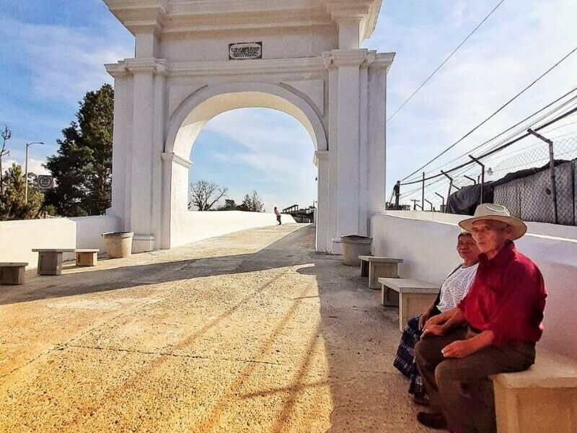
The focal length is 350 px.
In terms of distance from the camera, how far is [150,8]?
25.9 feet

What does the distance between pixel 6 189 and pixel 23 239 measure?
15.5m

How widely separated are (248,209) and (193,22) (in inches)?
1084

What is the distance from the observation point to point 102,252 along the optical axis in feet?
25.3

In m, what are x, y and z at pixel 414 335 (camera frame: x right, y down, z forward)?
(0.75, 0.71, 2.07)

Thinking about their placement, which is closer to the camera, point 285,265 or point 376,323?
point 376,323

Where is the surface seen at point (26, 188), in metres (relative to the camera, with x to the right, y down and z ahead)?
(-14.25, -1.51, 18.83)

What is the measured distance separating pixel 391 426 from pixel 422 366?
1.08ft

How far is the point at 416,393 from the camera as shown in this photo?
6.31ft

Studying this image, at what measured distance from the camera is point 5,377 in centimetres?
208

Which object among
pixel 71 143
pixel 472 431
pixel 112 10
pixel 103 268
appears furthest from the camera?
pixel 71 143

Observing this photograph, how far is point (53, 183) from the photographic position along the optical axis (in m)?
23.9

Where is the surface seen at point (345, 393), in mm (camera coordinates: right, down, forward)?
(323, 1009, 1974)

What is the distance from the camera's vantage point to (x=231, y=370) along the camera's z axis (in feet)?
7.23

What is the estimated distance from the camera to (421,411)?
1.81m

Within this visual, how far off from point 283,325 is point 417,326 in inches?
53.0

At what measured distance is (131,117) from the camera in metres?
8.32

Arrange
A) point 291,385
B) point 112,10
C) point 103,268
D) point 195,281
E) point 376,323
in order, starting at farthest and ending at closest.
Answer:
point 112,10 > point 103,268 > point 195,281 > point 376,323 > point 291,385

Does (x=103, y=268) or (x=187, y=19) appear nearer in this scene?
(x=103, y=268)

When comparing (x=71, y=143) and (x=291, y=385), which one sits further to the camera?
(x=71, y=143)

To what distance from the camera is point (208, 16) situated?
8062mm

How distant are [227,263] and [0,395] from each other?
4608 millimetres

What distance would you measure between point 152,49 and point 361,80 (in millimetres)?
4961
